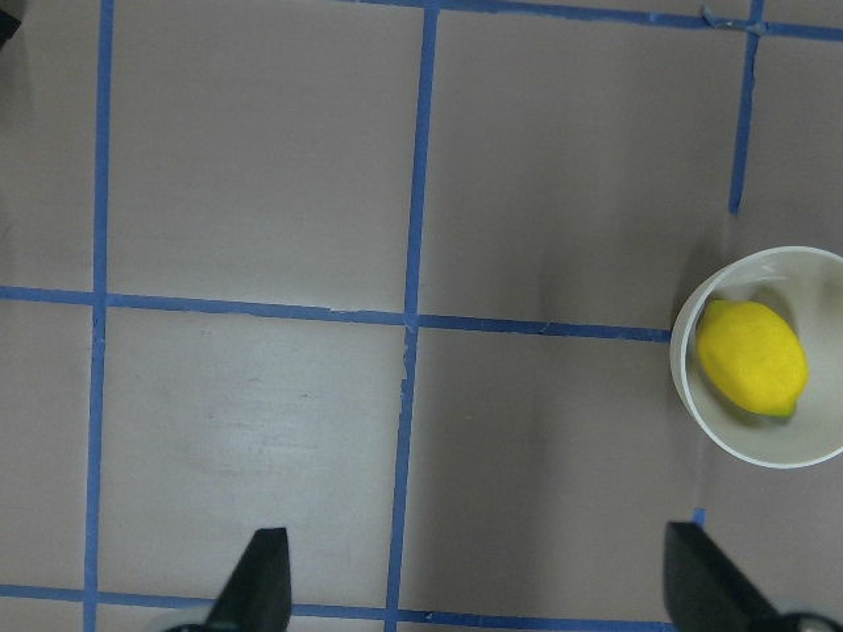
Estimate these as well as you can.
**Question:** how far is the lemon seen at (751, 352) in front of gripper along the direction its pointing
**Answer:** roughly 268 millimetres

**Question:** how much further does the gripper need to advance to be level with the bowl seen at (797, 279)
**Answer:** roughly 301 millimetres

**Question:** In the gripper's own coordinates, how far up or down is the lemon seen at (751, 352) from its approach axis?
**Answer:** up by 4 millimetres

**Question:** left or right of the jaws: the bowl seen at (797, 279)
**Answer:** right

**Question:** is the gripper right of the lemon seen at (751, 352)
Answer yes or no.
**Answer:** no

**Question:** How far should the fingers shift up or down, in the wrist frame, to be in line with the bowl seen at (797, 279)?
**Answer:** up by 53 millimetres

